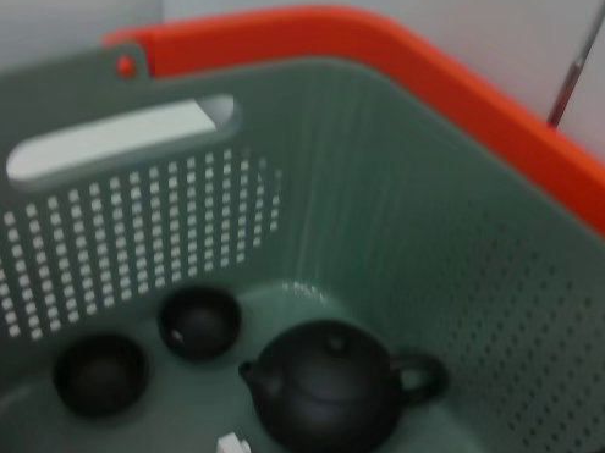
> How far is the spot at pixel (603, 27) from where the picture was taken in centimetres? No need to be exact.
34 centimetres
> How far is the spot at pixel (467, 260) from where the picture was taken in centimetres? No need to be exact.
39 centimetres
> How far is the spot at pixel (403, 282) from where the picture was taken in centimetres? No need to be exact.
44 centimetres
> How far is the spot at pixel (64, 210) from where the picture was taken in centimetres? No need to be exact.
37 centimetres
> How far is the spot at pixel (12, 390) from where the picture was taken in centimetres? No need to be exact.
42 centimetres
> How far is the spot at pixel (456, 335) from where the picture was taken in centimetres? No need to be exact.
41 centimetres
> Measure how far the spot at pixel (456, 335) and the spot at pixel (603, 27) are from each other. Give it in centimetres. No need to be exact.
18 centimetres
